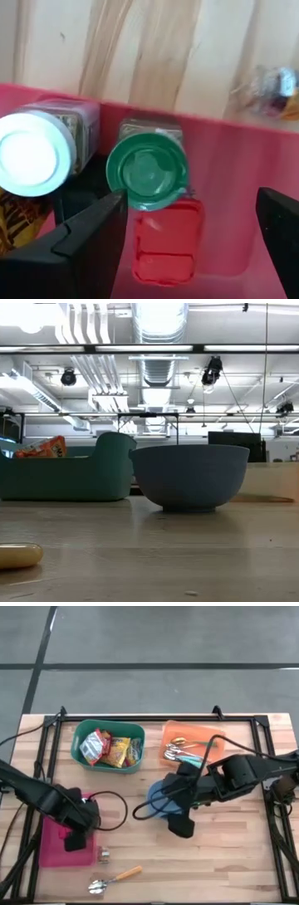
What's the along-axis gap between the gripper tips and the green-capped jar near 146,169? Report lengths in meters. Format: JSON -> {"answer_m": 0.034}
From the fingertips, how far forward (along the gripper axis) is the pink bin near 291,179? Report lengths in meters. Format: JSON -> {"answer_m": 0.146}
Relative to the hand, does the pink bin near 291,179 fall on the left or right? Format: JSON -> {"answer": "right"}
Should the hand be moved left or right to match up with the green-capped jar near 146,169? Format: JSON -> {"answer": "left"}
